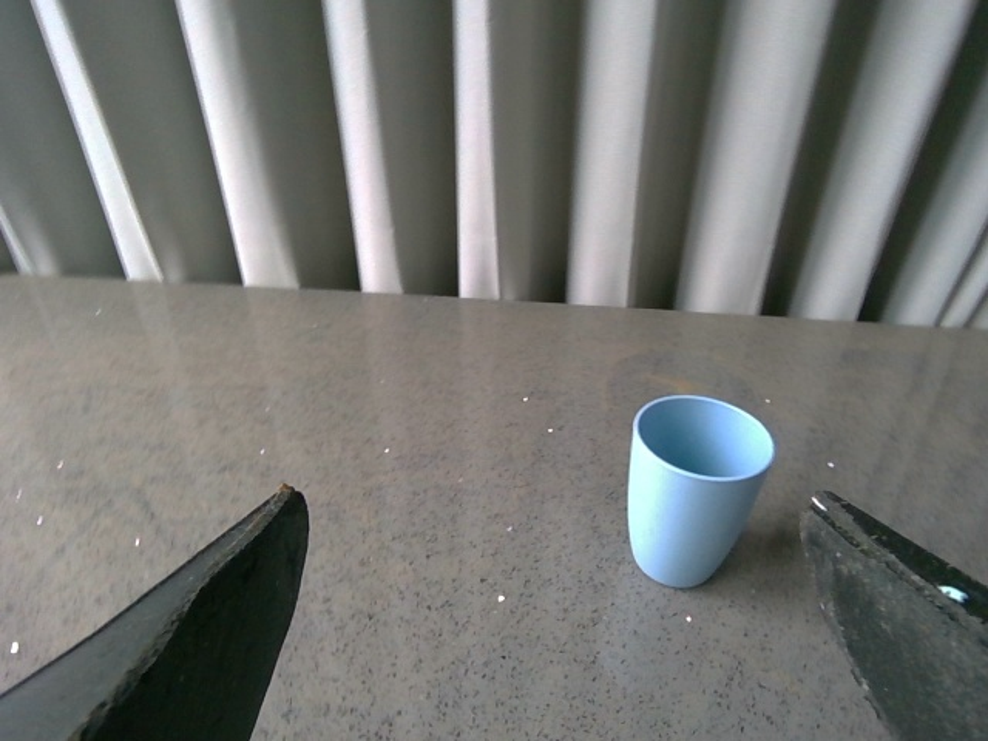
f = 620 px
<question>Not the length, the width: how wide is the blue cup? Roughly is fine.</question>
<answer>3 inches.</answer>
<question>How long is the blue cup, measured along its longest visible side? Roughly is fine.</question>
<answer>5 inches.</answer>
